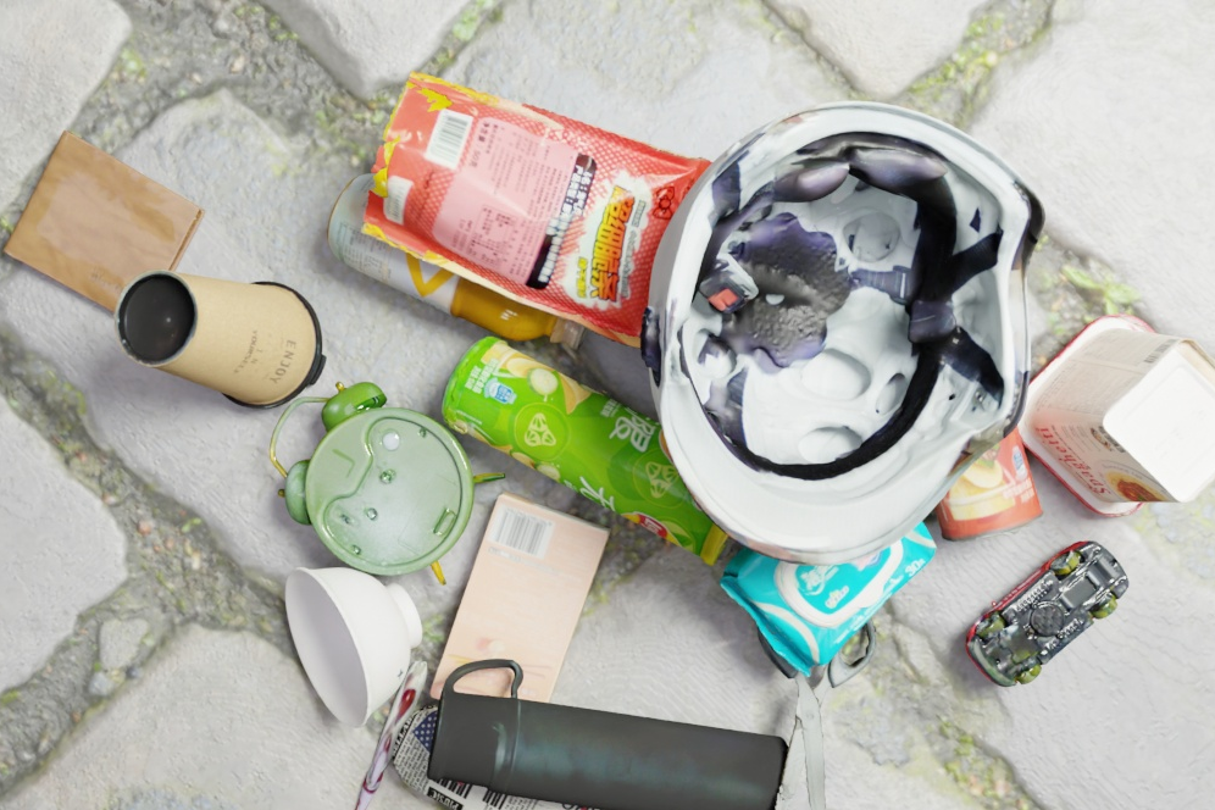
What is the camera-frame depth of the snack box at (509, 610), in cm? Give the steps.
Edge pixels: (554, 510), (490, 695)
True size across the line of sight ≈ 14.2 cm
Apparent size = √((554 - 490)² + (695 - 510)²) = 196 px
Focal length ≈ 1120 px
Distance from the camera = focal length × true size / apparent size = 1120 × 14.2 / 196 = 81.1 cm
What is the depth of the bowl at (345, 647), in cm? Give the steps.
Edge pixels: (352, 569), (352, 727)
True size across the line of sight ≈ 11.2 cm
Apparent size = 727 - 569 = 158 px
Distance from the camera = focal length × true size / apparent size = 1120 × 11.2 / 158 = 79.4 cm
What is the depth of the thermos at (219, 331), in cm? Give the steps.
Edge pixels: (115, 329), (322, 352)
True size across the line of sight ≈ 14.1 cm
Apparent size = √((322 - 115)² + (352 - 329)²) = 208 px
Distance from the camera = focal length × true size / apparent size = 1120 × 14.1 / 208 = 75.9 cm
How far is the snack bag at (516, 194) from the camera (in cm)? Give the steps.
Edge pixels: (381, 139), (658, 248)
True size across the line of sight ≈ 19.0 cm
Apparent size = √((658 - 381)² + (248 - 139)²) = 298 px
Distance from the camera = focal length × true size / apparent size = 1120 × 19.0 / 298 = 71.4 cm
